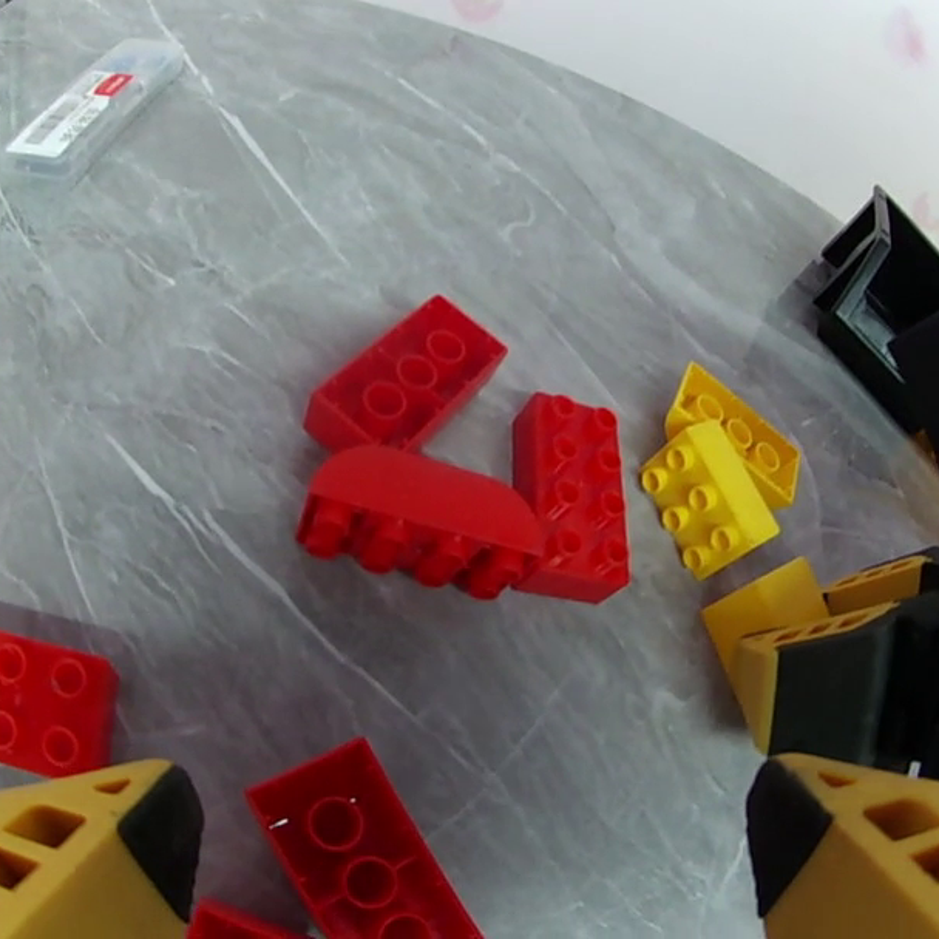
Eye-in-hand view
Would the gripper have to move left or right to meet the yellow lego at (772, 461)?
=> right
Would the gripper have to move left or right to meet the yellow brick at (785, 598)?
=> right
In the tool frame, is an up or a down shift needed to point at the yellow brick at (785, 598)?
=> down
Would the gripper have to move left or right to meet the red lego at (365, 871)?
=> left
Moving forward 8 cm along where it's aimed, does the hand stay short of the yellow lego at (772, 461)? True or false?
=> true
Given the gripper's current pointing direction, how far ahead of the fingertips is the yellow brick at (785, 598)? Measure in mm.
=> approximately 101 mm
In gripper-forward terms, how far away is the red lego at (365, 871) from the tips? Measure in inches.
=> approximately 0.5 in
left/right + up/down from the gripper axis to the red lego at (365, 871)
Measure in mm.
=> 28 mm to the left, 51 mm down
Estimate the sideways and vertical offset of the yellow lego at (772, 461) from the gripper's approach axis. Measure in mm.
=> 120 mm to the right, 21 mm down
